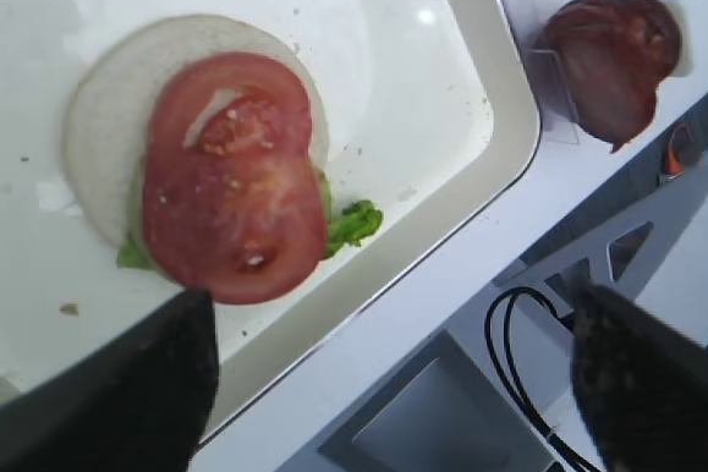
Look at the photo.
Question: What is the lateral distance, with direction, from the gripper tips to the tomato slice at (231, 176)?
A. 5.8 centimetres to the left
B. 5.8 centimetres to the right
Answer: A

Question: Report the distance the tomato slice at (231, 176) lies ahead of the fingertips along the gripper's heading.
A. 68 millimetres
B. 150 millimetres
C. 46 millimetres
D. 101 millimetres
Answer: D

